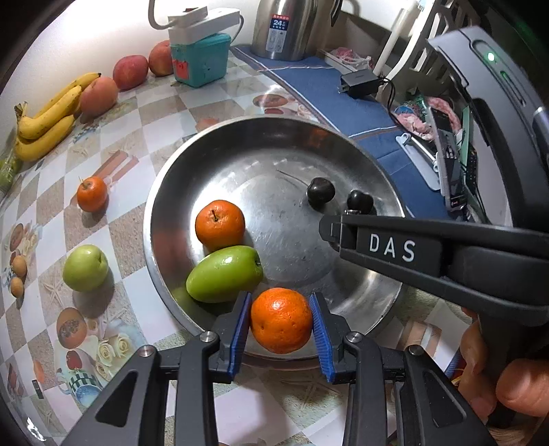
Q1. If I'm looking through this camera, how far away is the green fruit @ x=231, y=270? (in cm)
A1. Approx. 13.6 centimetres

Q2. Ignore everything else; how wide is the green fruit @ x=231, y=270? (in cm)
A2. Approx. 3.5 centimetres

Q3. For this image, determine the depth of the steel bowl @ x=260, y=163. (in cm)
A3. Approx. 21.2 centimetres

